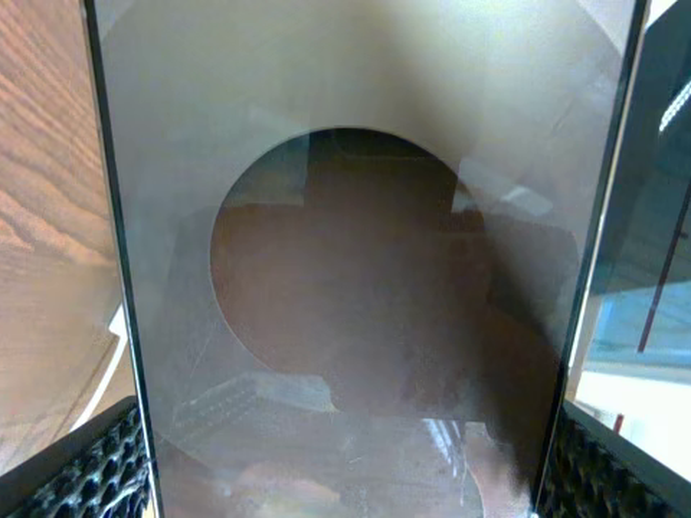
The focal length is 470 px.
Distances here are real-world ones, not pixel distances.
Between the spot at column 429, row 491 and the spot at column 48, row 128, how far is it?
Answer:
about 34.1 cm
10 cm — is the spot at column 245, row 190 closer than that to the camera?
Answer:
yes
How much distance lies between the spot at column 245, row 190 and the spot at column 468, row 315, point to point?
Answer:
about 4.3 cm
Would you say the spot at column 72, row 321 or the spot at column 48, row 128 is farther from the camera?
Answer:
the spot at column 72, row 321
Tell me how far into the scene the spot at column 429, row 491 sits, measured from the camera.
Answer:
about 9.4 cm
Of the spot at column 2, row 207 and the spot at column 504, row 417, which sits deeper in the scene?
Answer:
the spot at column 2, row 207
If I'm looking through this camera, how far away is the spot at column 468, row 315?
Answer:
about 8.1 cm
